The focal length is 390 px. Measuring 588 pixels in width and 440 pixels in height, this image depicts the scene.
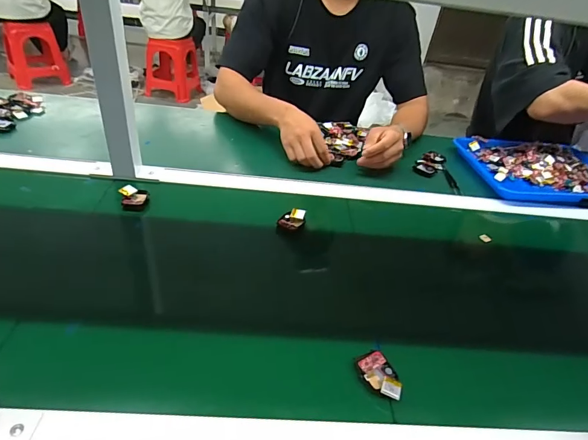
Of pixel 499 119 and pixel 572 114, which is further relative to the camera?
pixel 499 119

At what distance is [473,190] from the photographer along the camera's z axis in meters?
0.86

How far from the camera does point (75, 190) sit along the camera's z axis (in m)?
0.64

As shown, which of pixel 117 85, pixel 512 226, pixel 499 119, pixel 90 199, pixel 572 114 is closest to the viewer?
pixel 117 85

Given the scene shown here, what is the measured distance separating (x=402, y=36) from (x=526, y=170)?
1.444ft

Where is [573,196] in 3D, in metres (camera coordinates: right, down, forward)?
(0.566, -0.048, 0.781)

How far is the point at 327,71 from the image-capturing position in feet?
3.24

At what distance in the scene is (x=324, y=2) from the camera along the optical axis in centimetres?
91.6

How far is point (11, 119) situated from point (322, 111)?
70.3cm

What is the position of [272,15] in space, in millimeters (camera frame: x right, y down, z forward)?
(-50, -478, 903)

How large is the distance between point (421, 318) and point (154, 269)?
3.157ft

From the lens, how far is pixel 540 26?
86.7cm

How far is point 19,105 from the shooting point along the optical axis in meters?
0.82

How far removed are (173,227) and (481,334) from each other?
3.498ft

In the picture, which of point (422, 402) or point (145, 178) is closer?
point (422, 402)

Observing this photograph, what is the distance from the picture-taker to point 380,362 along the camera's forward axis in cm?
42.9

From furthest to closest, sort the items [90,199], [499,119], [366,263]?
[366,263], [499,119], [90,199]

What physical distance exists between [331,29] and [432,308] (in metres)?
0.98

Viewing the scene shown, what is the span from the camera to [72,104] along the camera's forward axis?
0.88 meters

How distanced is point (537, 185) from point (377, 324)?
2.615 ft

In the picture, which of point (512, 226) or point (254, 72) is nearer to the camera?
point (254, 72)

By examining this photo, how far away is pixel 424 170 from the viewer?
0.81 metres

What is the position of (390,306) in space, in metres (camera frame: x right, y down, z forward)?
(0.353, 0.317, 1.414)
